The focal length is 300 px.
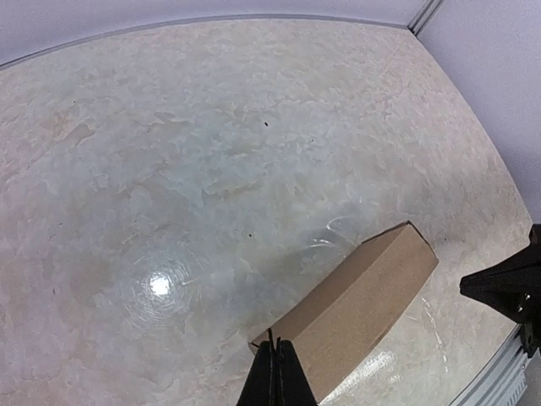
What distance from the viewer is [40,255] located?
24.8cm

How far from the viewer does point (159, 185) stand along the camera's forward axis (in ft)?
1.03

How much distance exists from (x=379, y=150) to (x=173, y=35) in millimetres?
374

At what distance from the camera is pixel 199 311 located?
276 millimetres

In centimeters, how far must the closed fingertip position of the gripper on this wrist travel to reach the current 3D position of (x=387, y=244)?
19.3

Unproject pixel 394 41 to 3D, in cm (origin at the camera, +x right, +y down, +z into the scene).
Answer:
(29.0, -38.1, 59.2)

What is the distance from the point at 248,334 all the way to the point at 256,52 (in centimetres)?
40.7

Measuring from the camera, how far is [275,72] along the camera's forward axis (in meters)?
0.43

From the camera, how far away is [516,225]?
1.531 feet

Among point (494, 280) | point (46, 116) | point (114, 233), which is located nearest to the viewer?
point (494, 280)

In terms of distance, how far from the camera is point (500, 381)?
0.32m

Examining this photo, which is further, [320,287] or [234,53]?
[234,53]

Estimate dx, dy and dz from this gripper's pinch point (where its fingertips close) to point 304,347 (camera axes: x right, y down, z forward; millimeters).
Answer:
(23, 54, 106)

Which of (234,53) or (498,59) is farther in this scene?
(498,59)

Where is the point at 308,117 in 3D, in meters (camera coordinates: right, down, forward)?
(0.053, -0.121, 0.410)

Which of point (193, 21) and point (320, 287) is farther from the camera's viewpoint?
point (193, 21)

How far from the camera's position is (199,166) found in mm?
337

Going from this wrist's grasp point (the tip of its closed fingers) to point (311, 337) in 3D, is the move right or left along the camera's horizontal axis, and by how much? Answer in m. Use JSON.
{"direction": "right", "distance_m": 0.028}

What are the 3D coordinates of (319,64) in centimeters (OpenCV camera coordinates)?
(8.1, -23.7, 46.8)

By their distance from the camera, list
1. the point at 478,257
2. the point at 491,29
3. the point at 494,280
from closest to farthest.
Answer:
the point at 494,280 < the point at 478,257 < the point at 491,29

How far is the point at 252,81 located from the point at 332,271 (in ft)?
0.94

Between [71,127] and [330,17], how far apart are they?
1.818 feet

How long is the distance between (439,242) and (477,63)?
1.755 ft

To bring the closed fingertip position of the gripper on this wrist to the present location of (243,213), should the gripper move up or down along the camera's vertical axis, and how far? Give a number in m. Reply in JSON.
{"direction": "up", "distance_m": 0.040}

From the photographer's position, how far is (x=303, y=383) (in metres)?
0.07

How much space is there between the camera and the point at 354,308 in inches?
8.66

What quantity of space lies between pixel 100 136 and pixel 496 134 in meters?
0.83
